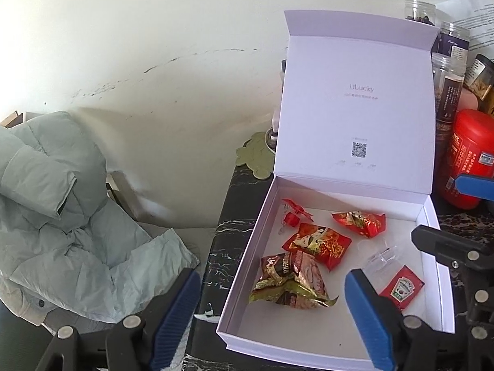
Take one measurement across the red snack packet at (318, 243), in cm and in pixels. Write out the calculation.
True size ≈ 6.5 cm
Edge pixels: (295, 233), (342, 255)
Size in pixels = √((342 - 295)² + (255 - 233)²) = 52 px
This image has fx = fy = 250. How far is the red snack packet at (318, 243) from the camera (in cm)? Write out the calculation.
Depth = focal length × true size / size in pixels = 250 × 6.5 / 52 = 31.2 cm
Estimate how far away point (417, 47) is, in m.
0.280
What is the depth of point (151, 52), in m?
0.423
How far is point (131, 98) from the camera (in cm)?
49.8
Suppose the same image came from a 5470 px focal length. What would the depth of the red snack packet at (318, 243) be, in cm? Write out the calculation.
Depth = focal length × true size / size in pixels = 5470 × 6.5 / 52 = 683.8 cm
